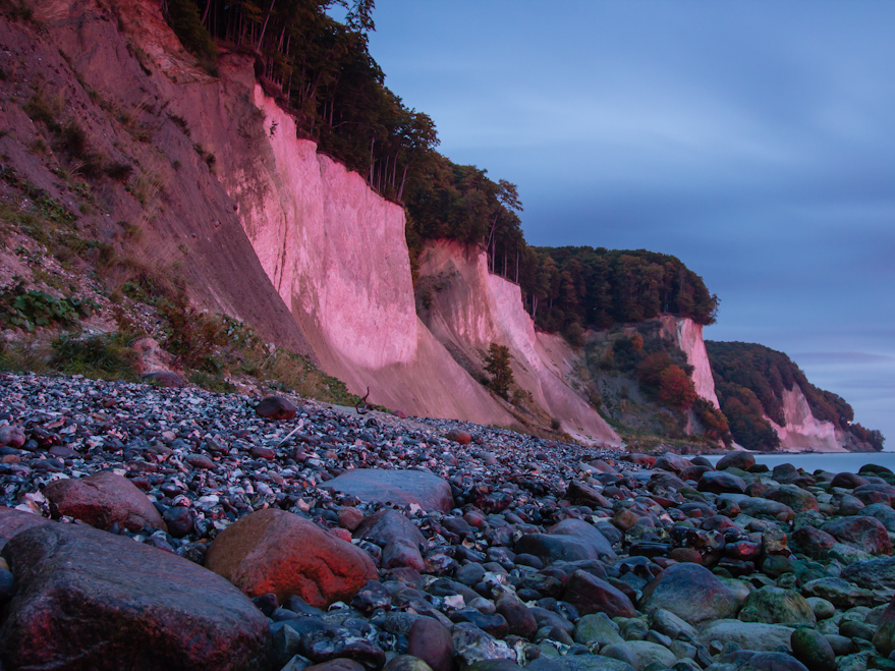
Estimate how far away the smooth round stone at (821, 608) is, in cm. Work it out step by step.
Opposite edges: (814, 596), (826, 618)
True size ≈ 19.3 cm
Size in the image = √((826 − 814)² + (618 − 596)²) = 25 px
Focal length ≈ 600 px
Distance from the camera = focal length × true size ÷ size in the image = 600 × 19.3 ÷ 25 = 463.2 cm
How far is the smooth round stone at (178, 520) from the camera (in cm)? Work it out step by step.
Opposite edges: (163, 518), (194, 518)
True size ≈ 19.0 cm
Size in the image = 194 − 163 = 31 px
Distance from the camera = focal length × true size ÷ size in the image = 600 × 19.0 ÷ 31 = 367.7 cm
